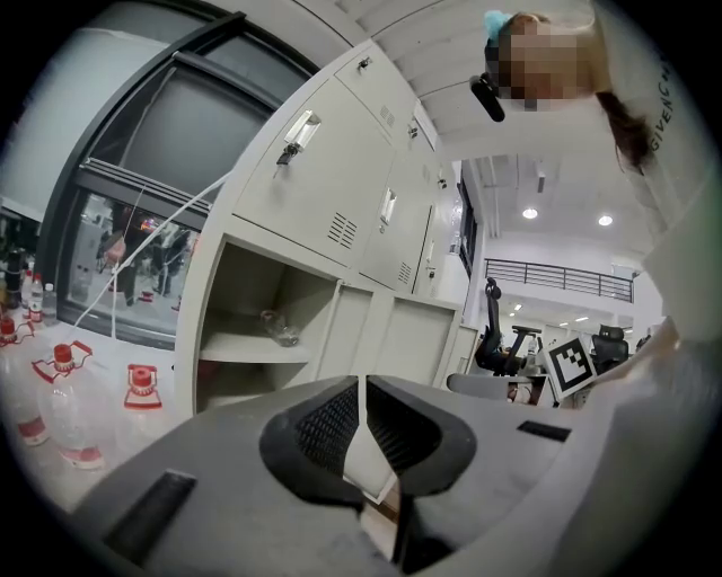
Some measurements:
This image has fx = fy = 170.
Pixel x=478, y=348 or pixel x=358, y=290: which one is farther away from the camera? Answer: pixel x=478, y=348
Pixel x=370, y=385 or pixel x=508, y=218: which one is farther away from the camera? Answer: pixel x=508, y=218
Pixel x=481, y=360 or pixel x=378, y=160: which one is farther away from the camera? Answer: pixel x=481, y=360
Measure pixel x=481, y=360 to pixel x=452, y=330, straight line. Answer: 154.6 centimetres
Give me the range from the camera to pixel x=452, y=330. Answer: 23.5 centimetres
